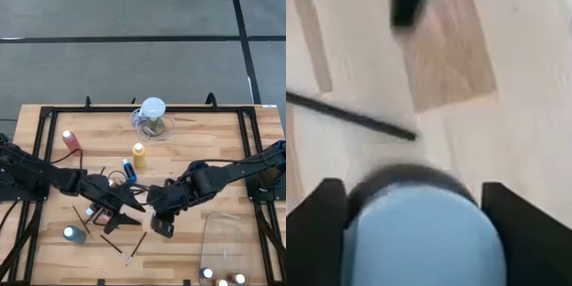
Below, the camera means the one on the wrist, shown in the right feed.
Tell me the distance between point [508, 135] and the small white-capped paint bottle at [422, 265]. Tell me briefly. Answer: The distance separating point [508, 135] and the small white-capped paint bottle at [422, 265] is roughly 207 millimetres.
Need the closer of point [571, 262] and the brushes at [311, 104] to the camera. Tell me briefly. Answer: Between point [571, 262] and the brushes at [311, 104], the one closer to the camera is point [571, 262].
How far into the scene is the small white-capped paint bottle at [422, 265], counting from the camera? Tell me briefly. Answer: The small white-capped paint bottle at [422, 265] is at a depth of 83 millimetres.
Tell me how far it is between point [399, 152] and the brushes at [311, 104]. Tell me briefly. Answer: The distance separating point [399, 152] and the brushes at [311, 104] is roughly 60 millimetres.
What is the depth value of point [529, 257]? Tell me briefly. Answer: Seen from the camera, point [529, 257] lies at a depth of 79 millimetres.
